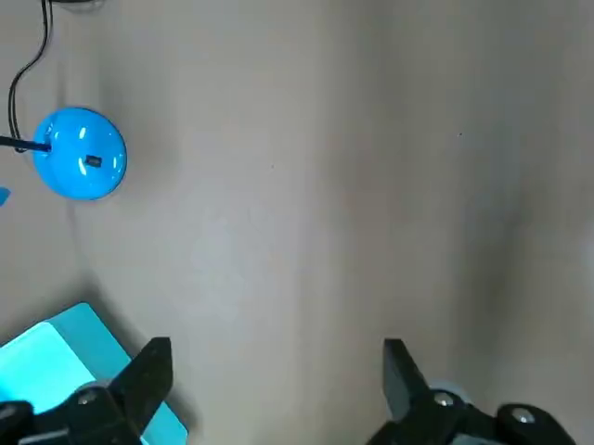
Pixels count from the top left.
### Which way is the screw near (521, 414), left or right of the gripper jaws?
Right

### In this picture, how far from the camera is the screw near (521, 414)? Roughly is fine. Don't use digits.
Nine centimetres

